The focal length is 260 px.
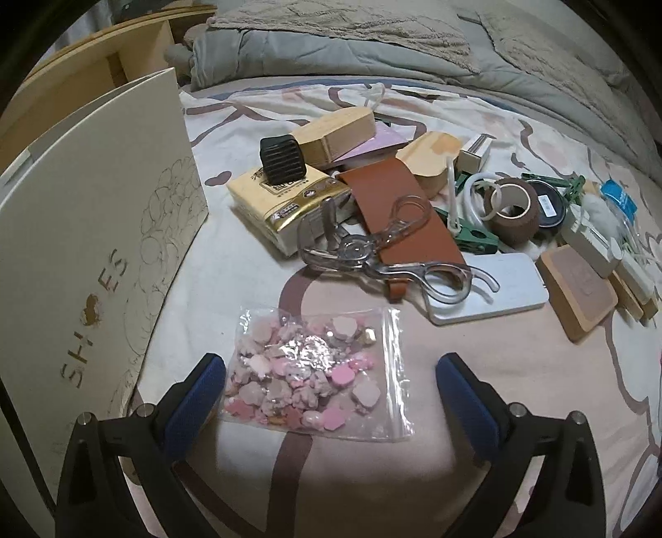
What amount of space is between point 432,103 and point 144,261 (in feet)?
1.08

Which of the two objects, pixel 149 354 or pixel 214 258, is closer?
pixel 149 354

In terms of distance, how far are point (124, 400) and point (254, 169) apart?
16.8 cm

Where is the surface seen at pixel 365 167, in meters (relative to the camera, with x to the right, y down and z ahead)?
(0.025, -0.079, 0.160)

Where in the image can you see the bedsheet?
(480,371)

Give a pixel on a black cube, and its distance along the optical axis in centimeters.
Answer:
(281, 159), 13.9 centimeters

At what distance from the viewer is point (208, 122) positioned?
9.94 inches

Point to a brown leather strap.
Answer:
(383, 186)

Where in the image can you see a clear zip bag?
(319, 375)

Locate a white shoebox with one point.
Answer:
(95,257)

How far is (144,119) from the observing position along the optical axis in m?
0.08

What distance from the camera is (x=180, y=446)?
2.38 inches

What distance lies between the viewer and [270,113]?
0.25 meters

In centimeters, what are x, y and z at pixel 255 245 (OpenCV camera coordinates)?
(-4.5, -2.3, 15.1)

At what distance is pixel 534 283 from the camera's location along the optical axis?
0.12 meters

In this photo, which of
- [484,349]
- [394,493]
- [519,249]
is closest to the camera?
[394,493]

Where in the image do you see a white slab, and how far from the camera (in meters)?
(485,292), 0.119 meters

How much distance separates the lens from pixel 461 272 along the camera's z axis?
0.389 feet

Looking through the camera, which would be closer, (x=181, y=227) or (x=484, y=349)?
(x=484, y=349)

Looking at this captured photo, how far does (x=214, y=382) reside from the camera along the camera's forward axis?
93mm

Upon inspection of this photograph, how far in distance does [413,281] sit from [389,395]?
0.06m

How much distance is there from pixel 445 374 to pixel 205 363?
100mm

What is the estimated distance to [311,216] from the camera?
0.13 meters
